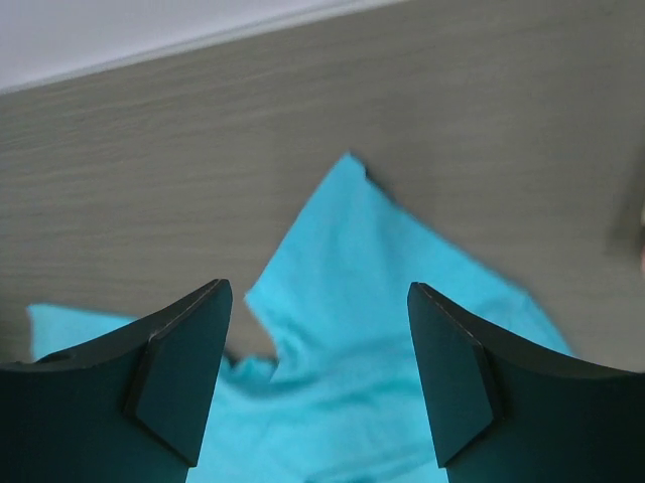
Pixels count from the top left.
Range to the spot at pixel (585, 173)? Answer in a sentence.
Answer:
I'd estimate 27.0 cm.
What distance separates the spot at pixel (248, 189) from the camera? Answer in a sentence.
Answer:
It's about 37.5 cm away.
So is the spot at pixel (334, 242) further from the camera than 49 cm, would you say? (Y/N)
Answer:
N
